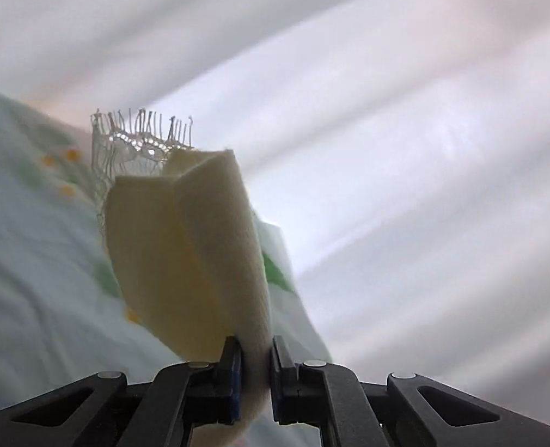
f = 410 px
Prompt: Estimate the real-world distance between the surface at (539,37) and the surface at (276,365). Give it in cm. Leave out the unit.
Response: 45.6

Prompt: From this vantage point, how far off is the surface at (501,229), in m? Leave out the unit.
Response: 0.392

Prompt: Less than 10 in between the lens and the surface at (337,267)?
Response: No

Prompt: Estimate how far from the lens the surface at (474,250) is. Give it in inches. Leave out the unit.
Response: 16.0

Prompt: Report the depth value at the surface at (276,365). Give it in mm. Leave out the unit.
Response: 111

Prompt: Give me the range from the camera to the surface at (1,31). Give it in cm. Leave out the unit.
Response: 24.3

